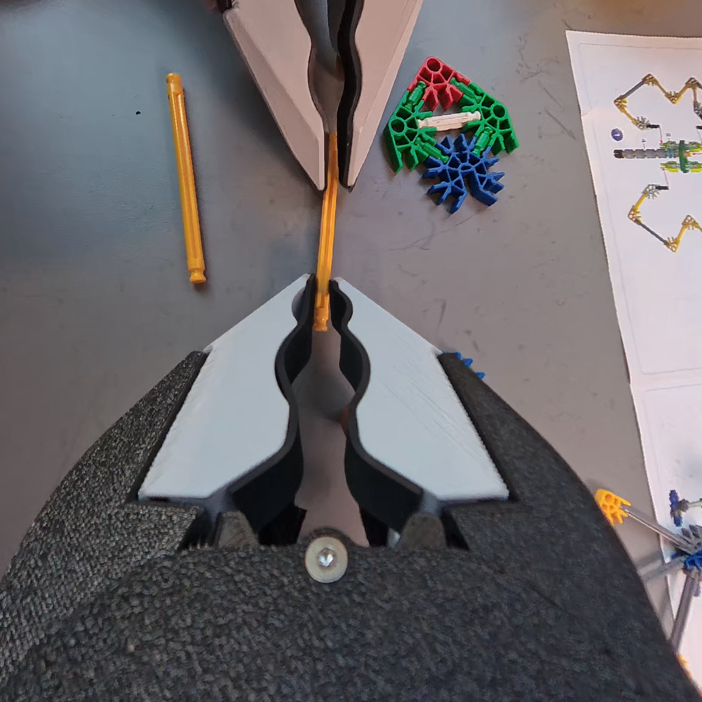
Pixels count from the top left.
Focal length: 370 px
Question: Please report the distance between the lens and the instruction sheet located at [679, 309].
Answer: Roughly 7.9 inches.

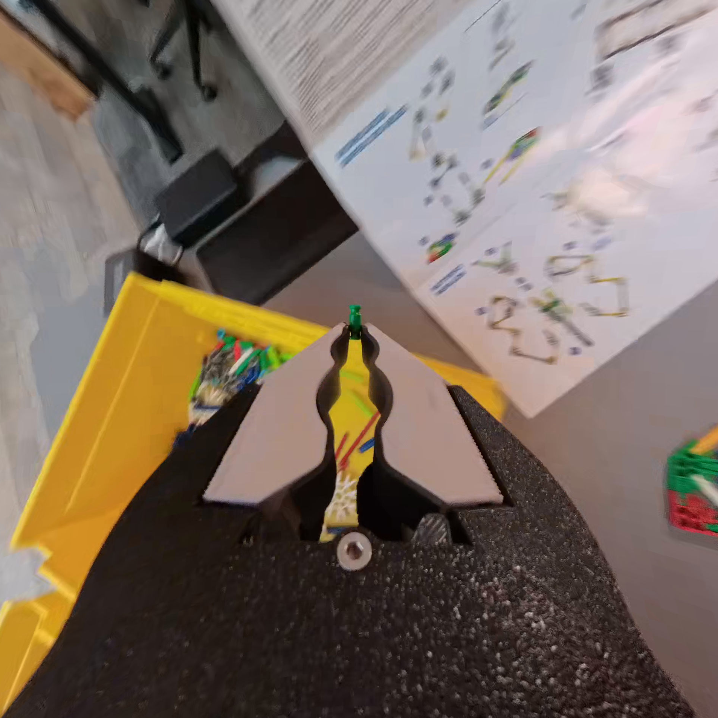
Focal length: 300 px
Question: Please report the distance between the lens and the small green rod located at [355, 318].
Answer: Roughly 5.5 inches.

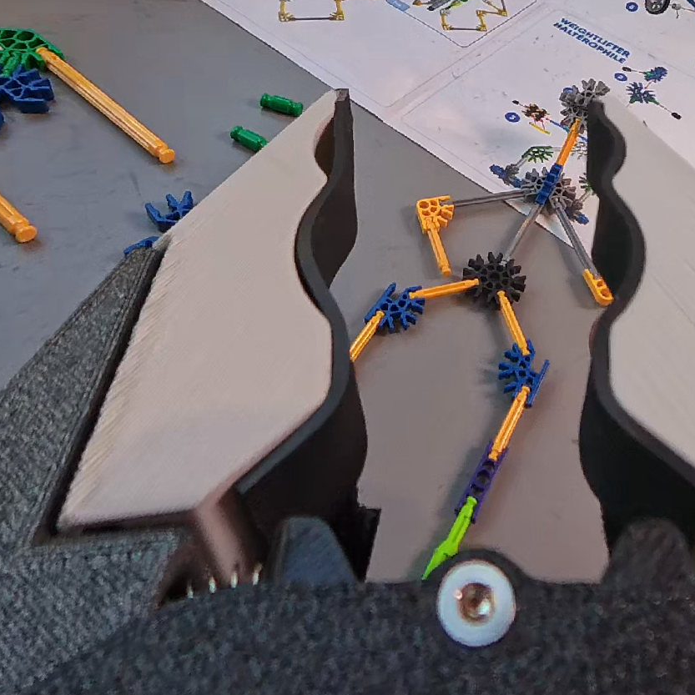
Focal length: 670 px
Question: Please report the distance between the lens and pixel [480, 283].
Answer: Roughly 9.2 inches.

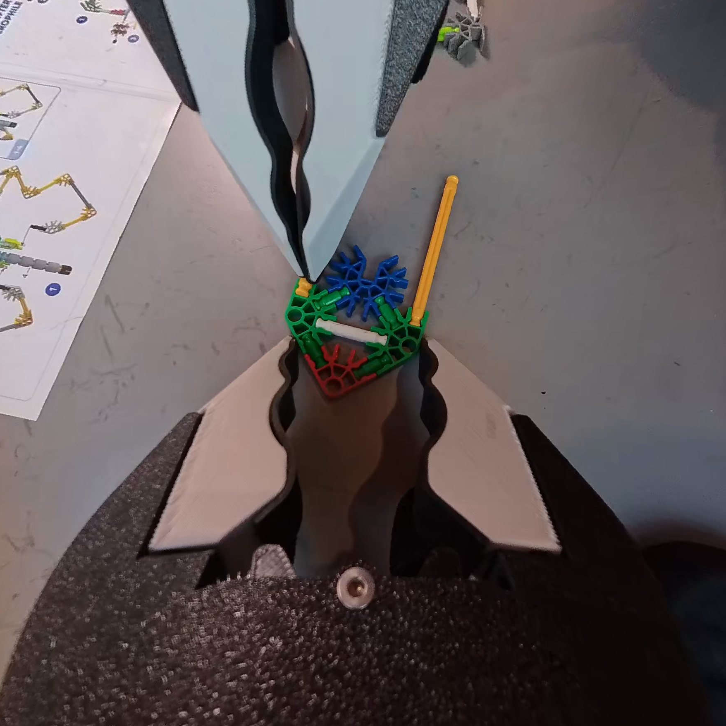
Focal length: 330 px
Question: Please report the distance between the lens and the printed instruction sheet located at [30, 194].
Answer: Roughly 7.0 inches.

